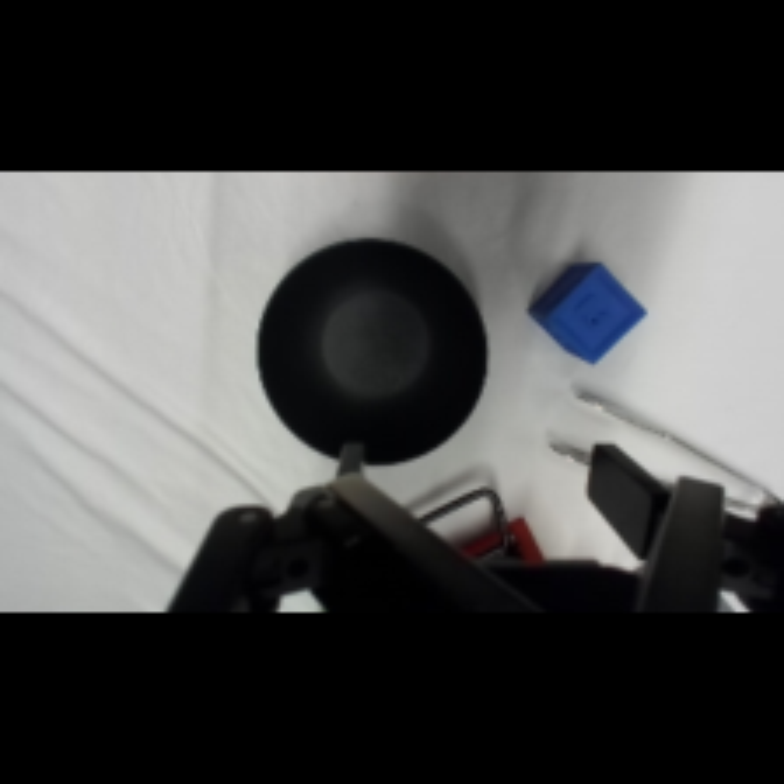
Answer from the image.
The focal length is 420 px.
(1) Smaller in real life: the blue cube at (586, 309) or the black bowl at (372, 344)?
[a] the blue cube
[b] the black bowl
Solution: [a] the blue cube
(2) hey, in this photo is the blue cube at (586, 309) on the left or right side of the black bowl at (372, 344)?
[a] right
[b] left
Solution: [a] right
